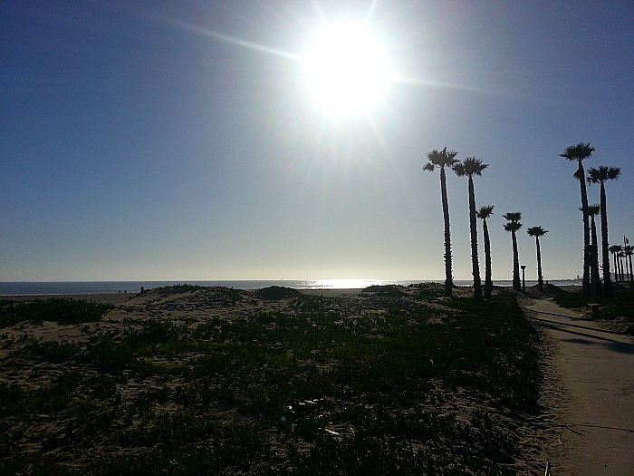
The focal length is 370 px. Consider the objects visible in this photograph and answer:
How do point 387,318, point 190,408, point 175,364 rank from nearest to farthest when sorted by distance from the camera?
point 190,408 < point 175,364 < point 387,318

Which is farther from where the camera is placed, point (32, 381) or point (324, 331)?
point (324, 331)

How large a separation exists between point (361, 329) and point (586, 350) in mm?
9469

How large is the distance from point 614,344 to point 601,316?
1046 centimetres

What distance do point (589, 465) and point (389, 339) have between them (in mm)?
10624

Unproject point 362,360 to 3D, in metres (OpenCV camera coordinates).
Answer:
(1.56, 4.17, 12.66)

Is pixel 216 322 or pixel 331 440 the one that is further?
pixel 216 322

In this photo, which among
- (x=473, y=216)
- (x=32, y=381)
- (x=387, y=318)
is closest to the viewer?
(x=32, y=381)

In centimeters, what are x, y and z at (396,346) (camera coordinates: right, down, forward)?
(315, 432, 1473)

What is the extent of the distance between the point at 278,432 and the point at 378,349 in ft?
25.4

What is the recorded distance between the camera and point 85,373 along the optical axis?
426 inches

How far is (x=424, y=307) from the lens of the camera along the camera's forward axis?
1130 inches

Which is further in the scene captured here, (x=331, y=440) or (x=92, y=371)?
(x=92, y=371)

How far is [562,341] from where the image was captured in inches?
671

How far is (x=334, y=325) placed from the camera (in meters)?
20.2

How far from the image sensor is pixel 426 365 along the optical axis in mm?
11328

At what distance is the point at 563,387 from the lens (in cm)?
983

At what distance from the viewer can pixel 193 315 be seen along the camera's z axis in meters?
22.6

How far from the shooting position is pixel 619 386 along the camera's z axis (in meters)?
9.60

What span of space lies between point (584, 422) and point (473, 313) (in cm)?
1932

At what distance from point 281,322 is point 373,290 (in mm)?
22373

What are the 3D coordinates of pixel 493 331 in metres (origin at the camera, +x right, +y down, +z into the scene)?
(8.48, 4.49, 17.84)

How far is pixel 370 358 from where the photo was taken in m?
12.7
